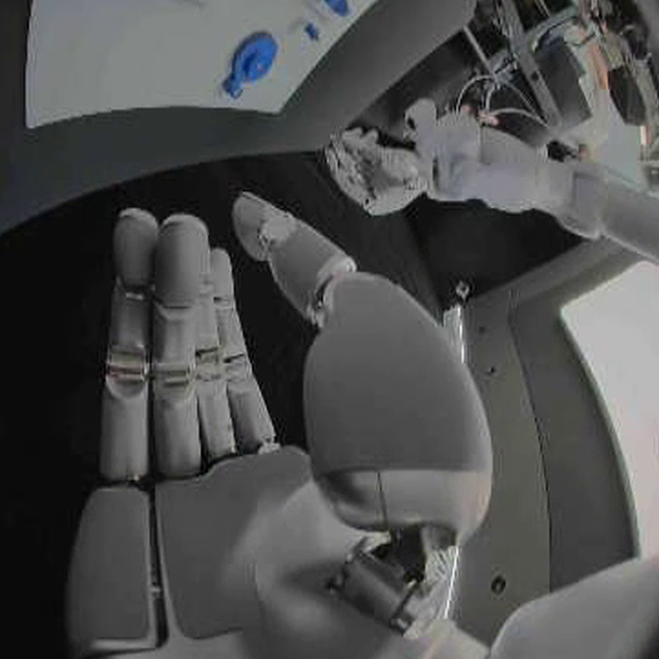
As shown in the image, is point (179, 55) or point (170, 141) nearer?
point (179, 55)

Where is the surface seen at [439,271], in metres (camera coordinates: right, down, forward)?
(1.410, -0.566, 2.957)

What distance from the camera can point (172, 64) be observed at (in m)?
0.146

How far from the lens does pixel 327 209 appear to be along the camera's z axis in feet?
5.128

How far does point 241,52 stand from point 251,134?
20.9 cm

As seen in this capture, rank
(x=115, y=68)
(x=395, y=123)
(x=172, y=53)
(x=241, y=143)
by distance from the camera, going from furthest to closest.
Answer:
(x=395, y=123) → (x=241, y=143) → (x=172, y=53) → (x=115, y=68)

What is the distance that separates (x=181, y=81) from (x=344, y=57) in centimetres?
31.5

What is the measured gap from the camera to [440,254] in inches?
115.12

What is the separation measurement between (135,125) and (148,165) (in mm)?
83

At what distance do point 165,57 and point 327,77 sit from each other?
34.1 centimetres

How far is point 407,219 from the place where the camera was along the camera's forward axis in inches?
110.26

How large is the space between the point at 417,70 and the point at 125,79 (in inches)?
56.90

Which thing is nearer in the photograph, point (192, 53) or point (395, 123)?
point (192, 53)

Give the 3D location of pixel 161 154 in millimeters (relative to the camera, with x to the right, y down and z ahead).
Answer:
(-229, -199, 250)

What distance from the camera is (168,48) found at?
0.128 metres

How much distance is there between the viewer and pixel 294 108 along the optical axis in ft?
1.338

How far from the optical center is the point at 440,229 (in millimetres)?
2790

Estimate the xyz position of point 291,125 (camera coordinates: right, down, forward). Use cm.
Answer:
(-7.2, -36.8, 46.7)

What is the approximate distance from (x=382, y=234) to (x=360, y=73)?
1.783 m

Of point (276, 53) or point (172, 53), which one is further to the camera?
point (276, 53)

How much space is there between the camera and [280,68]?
10.48 inches

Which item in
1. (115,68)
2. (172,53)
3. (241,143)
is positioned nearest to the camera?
(115,68)

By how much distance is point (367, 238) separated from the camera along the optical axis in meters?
1.916
